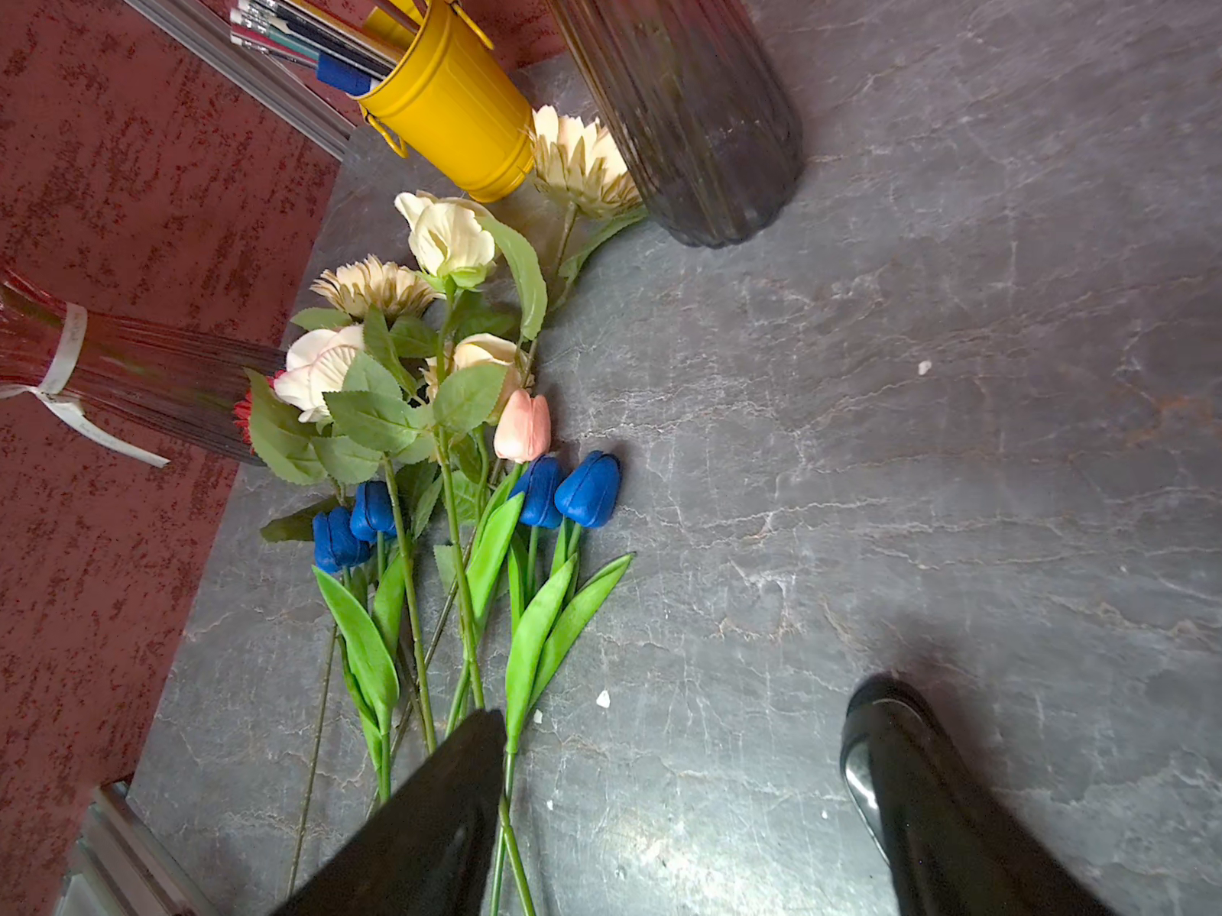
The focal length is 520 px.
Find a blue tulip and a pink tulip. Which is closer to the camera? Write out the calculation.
Blue tulip: at (590, 488), depth ≈ 30.2 cm
Pink tulip: at (523, 431), depth ≈ 33.6 cm
Compare the depths: 30.2 < 33.6
Closer: blue tulip
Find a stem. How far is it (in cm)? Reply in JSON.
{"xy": [406, 548], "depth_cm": 36.8}
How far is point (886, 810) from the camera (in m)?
0.09
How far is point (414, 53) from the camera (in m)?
0.35
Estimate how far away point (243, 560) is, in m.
0.50
